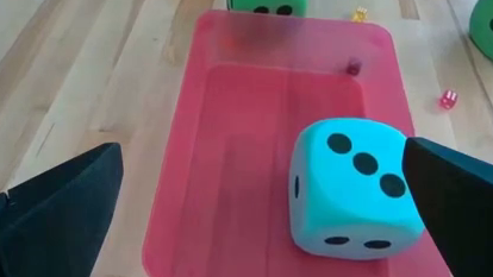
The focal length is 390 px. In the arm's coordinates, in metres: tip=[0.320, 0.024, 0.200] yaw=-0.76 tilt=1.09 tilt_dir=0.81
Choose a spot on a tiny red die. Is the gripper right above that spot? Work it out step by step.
Tiny red die: at (447, 100)
Where the gripper would land: below the picture
Gap right in the picture ≈ 0.206 m
Gap up in the picture ≈ 0.201 m
Picture right, in the arm's axes = (cos(yaw), sin(yaw)) = (cos(-0.76), sin(-0.76)) = (0.725, -0.689)
Picture up, in the arm's axes = (-sin(yaw), cos(yaw)) = (0.689, 0.725)
Move = gap right × picture right + gap up × picture up = 0.206 × (0.725, -0.689) + 0.201 × (0.689, 0.725) = (0.288, 0.004) m
New position = tip + move = (0.320, 0.024) + (0.288, 0.004) = (0.608, 0.028) m
Distance to move = √(0.288² + 0.004²) = 0.288 m
Lined up (within 0.02 m)? 0.288 ≥ 0.02, so no
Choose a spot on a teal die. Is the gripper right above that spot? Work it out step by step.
Teal die: at (354, 216)
Where the gripper would land: below the picture
Gap right in the picture ≈ 0.062 m
Gap up in the picture ≈ 0.044 m
Picture right, in the arm's axes = (cos(yaw), sin(yaw)) = (cos(-0.76), sin(-0.76)) = (0.725, -0.689)
Picture up, in the arm's axes = (-sin(yaw), cos(yaw)) = (0.689, 0.725)
Move = gap right × picture right + gap up × picture up = 0.062 × (0.725, -0.689) + 0.044 × (0.689, 0.725) = (0.075, -0.011) m
New position = tip + move = (0.320, 0.024) + (0.075, -0.011) = (0.395, 0.013) m
Distance to move = √(0.075² + (-0.011)²) = 0.076 m
Lined up (within 0.02 m)? 0.076 ≥ 0.02, so no
